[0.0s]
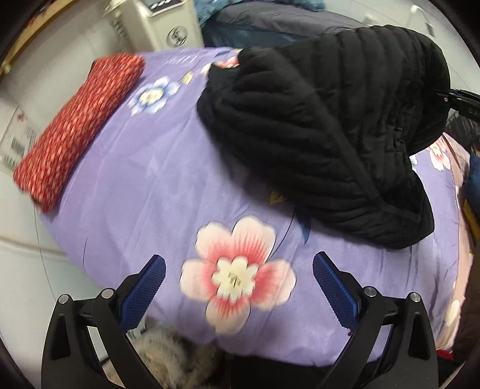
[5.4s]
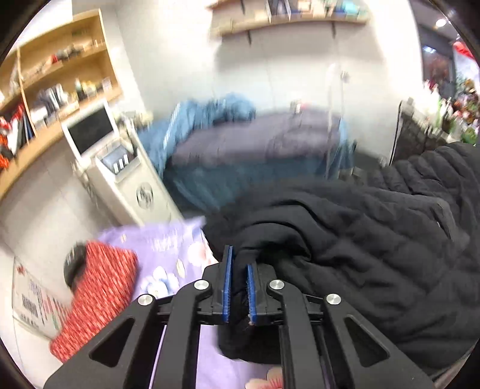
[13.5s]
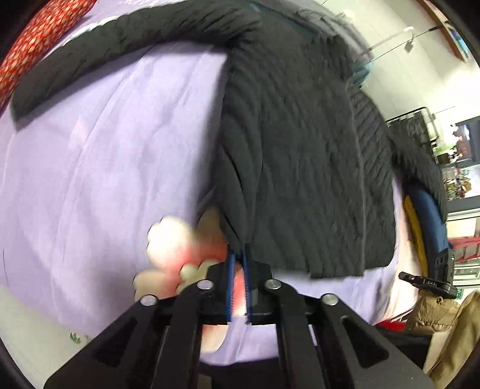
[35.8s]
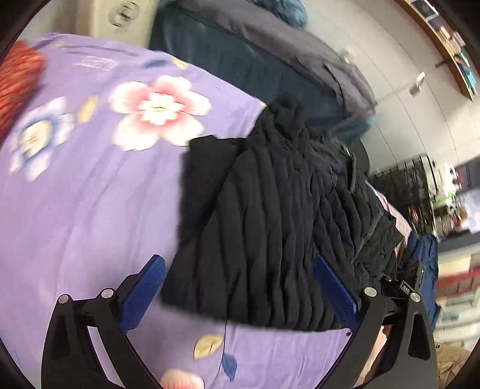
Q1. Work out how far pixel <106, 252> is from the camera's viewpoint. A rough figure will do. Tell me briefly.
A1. Roughly 0.14 m from the viewpoint.

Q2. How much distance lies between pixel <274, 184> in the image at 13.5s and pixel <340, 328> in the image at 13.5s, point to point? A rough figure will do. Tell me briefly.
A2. Best guess: 0.15 m.

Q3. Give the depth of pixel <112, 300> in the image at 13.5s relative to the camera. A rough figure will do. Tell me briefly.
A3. It's roughly 0.13 m from the lens.

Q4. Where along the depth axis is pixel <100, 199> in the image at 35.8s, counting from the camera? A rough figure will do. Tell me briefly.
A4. It's about 0.15 m away.

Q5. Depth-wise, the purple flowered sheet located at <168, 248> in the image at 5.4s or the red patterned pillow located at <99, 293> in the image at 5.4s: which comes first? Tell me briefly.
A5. Going with the red patterned pillow.

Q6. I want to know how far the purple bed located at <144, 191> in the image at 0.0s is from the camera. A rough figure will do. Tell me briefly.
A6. I'd estimate 0.28 m.

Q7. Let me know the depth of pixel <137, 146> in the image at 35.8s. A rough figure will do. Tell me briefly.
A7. Estimated at 0.18 m.

